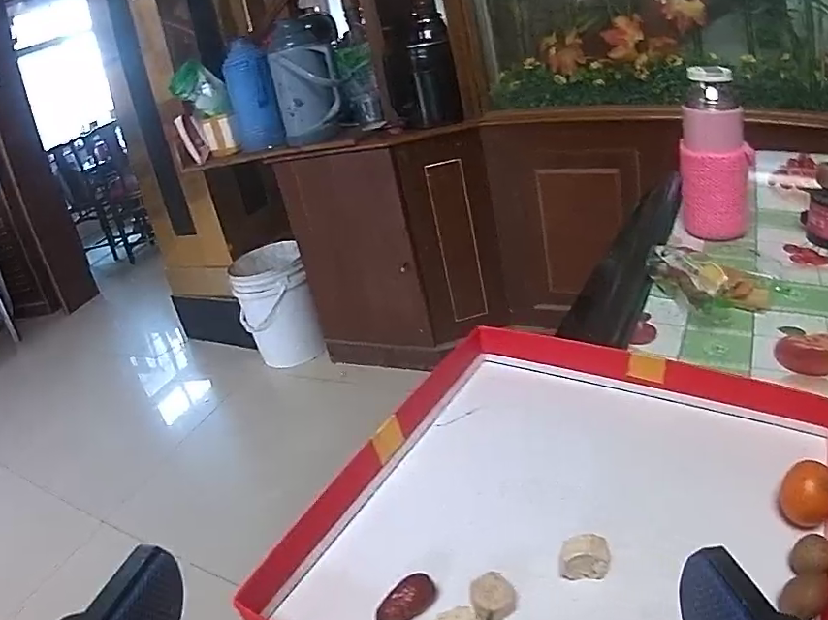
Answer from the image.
The length of the white bucket is about 0.435 meters.
Comparing how far the white bucket and the red-rimmed white tray are from the camera, the farther is the white bucket.
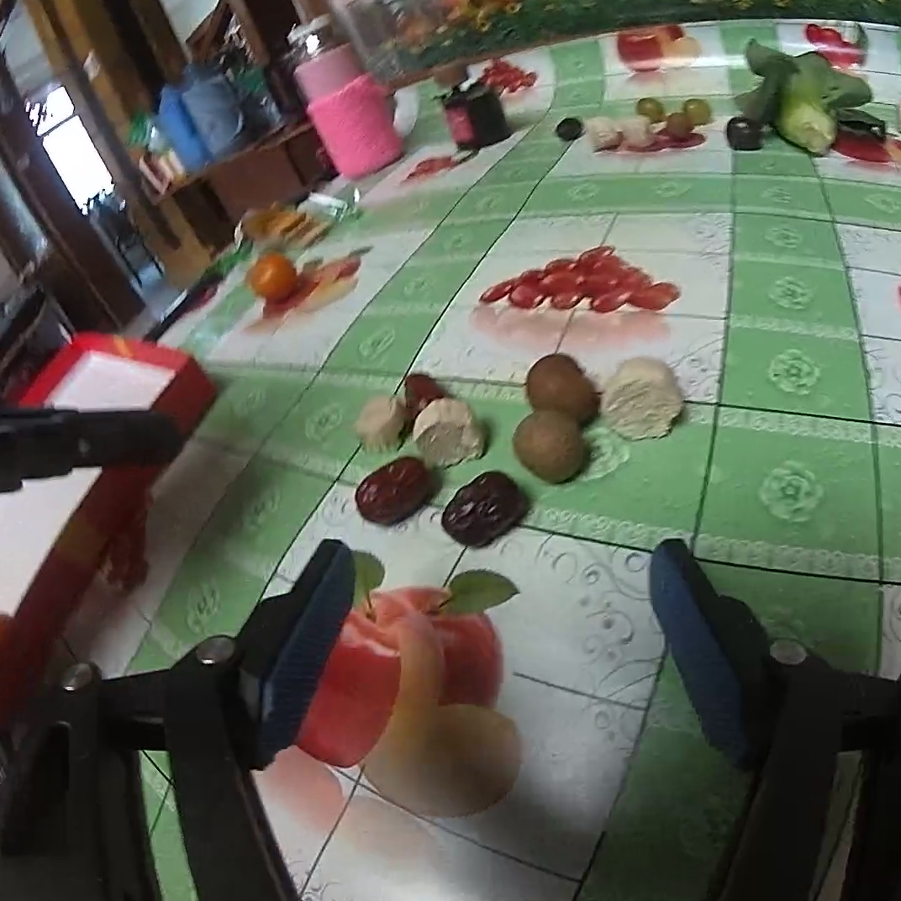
Comparing how far the wrinkly dark red date @ x=488, y=506 and the orange @ x=274, y=278 are from the camera, the farther is the orange.
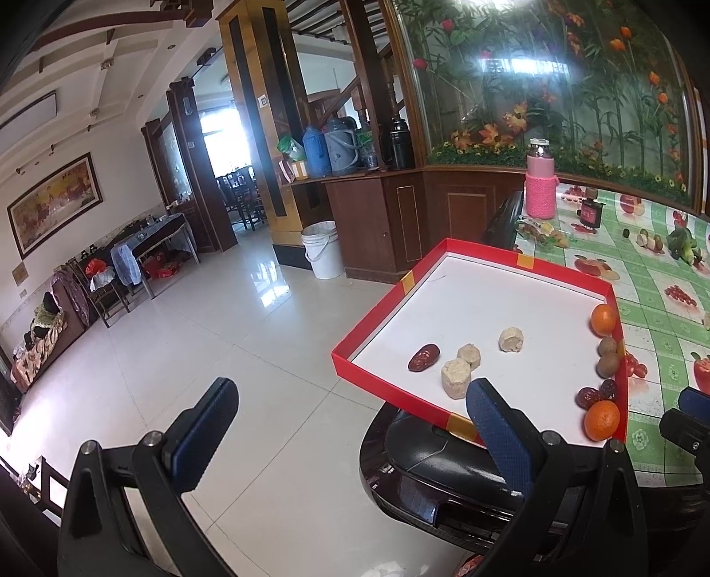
Comparing how far the white bucket and the red-rimmed white tray are from the camera, the farther is the white bucket.
